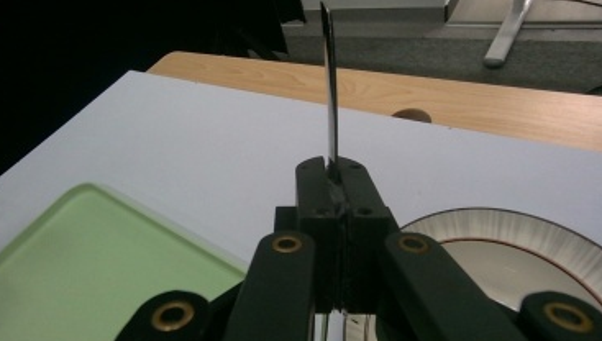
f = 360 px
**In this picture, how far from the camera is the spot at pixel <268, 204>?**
36.8 cm

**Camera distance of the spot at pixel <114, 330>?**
32.1 cm

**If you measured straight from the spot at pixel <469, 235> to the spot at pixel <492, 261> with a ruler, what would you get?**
3.5 cm

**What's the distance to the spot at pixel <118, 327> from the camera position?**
32.3 cm

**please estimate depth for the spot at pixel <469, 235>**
26.6 cm

